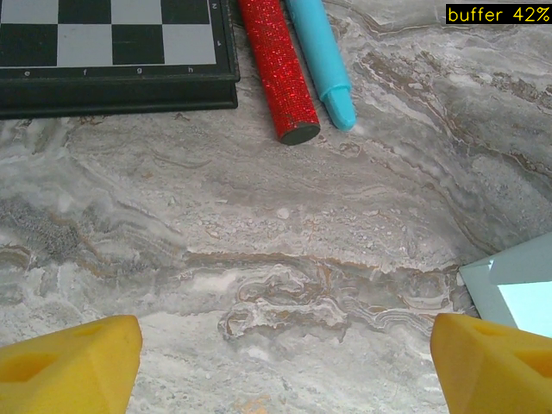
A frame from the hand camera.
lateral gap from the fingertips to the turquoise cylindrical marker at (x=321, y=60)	Right by 3.4 centimeters.
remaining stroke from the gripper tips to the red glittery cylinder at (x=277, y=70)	25.2 centimeters.
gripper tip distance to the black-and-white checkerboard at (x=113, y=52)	27.2 centimeters.
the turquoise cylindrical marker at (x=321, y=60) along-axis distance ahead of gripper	27.8 centimeters.
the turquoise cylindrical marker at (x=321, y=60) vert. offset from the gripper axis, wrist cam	Up by 5.9 centimeters.
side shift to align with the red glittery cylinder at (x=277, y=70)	Left by 0.6 centimeters.
